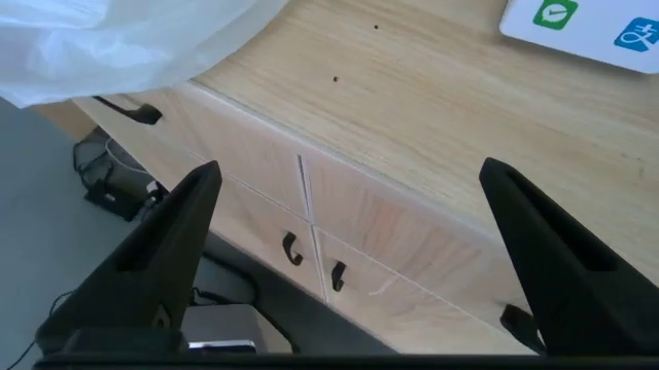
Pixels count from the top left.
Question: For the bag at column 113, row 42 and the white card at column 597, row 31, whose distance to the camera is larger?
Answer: the white card

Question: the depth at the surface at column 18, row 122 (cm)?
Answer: about 134.0 centimeters

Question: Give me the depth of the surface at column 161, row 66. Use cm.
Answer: about 17.7 centimeters

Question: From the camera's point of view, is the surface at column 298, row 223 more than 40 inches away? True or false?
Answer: false

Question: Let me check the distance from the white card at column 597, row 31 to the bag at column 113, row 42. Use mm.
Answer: about 270 millimeters

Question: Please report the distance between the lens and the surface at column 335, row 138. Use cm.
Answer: about 19.9 centimeters

